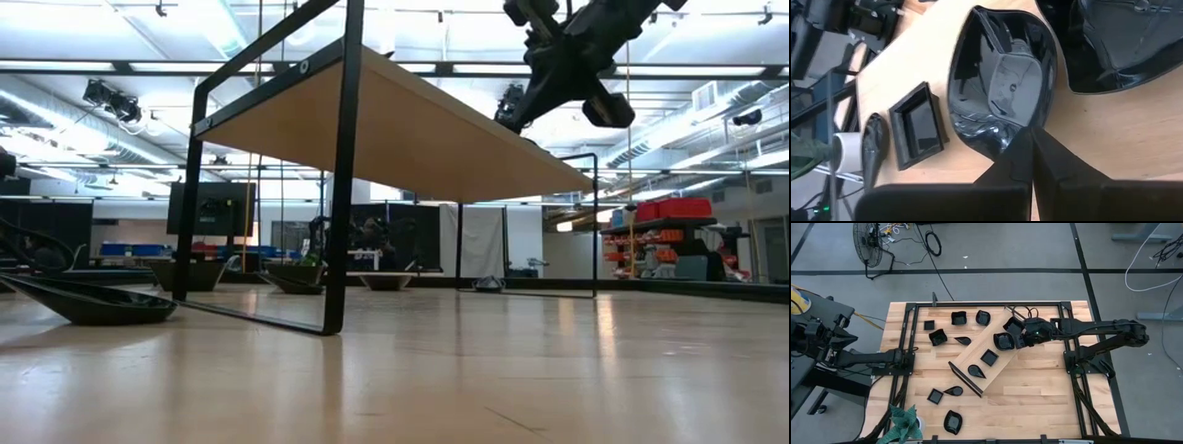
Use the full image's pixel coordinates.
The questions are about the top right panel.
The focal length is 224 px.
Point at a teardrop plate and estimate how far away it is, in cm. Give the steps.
Pixel: (872, 144)
Edge pixels: (875, 113), (875, 182)
Size in pixels = 182 − 113 = 69 px
Real size ≈ 7.6 cm
Depth = focal length × real size / size in pixels = 224 × 7.6 / 69 = 24.7 cm
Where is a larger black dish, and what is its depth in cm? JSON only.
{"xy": [1142, 28], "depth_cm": 11.9}
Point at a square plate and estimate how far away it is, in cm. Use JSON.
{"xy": [918, 126], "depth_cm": 20.1}
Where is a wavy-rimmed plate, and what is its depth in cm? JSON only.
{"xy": [1000, 85], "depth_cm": 14.7}
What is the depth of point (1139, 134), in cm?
11.8
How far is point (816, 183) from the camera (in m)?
0.686
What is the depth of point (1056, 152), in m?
0.077
